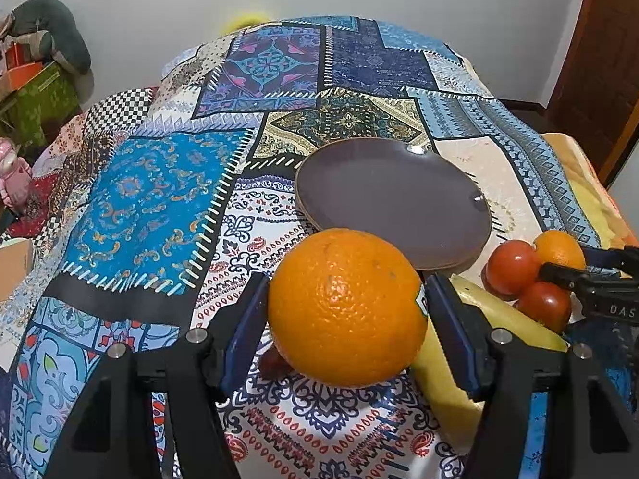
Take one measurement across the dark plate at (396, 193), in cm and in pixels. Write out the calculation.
Physical span ≈ 19.3 cm
Edge pixels: (304, 160), (488, 236)
Span in the image = sqrt((488 - 304)^2 + (236 - 160)^2) = 199 px
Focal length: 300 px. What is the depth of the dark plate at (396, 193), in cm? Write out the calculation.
Depth = focal length * physical span / span in the image = 300 * 19.3 / 199 = 29.1 cm
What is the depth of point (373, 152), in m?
0.34
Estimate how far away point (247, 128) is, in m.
0.38
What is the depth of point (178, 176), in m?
0.29
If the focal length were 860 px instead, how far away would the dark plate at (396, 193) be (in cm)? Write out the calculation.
Depth = focal length * physical span / span in the image = 860 * 19.3 / 199 = 83.4 cm
